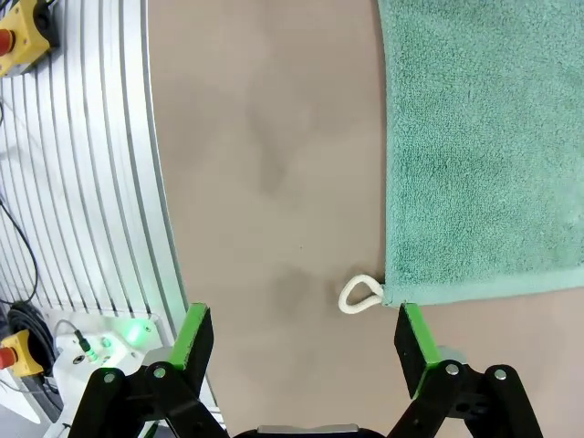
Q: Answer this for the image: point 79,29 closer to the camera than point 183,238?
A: no
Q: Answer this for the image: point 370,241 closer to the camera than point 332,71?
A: no
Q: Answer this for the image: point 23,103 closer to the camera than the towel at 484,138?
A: no
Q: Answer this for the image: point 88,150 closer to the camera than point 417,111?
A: no
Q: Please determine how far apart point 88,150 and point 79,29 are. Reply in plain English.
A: They're about 156 millimetres apart.
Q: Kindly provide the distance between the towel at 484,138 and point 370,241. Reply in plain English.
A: The distance is about 94 millimetres.
